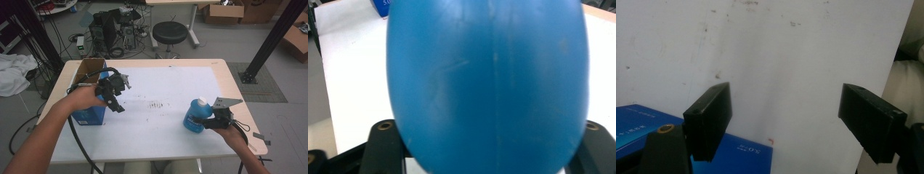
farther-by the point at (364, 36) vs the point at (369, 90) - 10.4 centimeters
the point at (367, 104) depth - 22.3 centimeters
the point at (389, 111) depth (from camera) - 21.4 centimeters
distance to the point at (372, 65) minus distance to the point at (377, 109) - 6.1 centimeters
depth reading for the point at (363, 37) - 33.9 centimeters
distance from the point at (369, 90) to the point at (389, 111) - 5.7 centimeters
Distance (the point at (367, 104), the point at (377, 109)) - 1.9 centimeters
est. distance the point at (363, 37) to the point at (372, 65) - 10.7 centimeters
